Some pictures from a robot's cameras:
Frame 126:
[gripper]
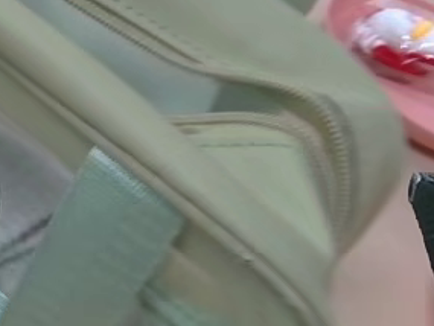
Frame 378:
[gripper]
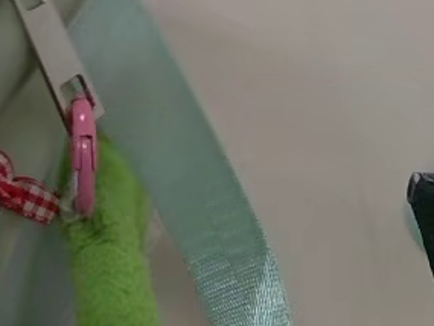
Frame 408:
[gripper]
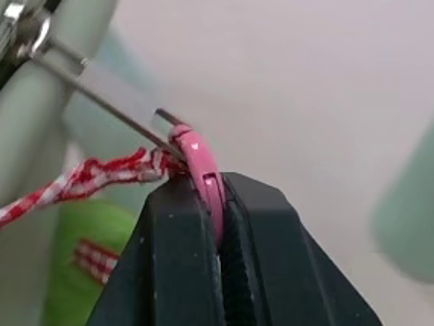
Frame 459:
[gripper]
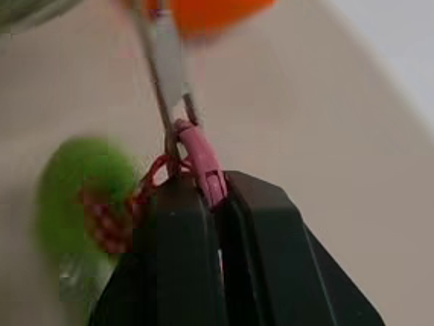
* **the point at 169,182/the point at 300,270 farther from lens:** the point at 169,182
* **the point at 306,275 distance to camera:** 7.1 centimetres
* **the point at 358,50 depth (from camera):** 62.6 centimetres
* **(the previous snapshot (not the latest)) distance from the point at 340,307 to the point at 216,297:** 1.4 centimetres
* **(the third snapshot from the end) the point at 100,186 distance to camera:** 11.7 centimetres
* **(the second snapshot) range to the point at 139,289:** 12.0 centimetres
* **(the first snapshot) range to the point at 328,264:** 13.6 centimetres
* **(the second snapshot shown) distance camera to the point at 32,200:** 10.5 centimetres
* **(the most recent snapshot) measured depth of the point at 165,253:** 7.1 centimetres
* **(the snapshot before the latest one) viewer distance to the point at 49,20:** 10.4 centimetres
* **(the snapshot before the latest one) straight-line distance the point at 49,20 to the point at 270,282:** 6.2 centimetres
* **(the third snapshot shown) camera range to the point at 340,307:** 7.0 centimetres
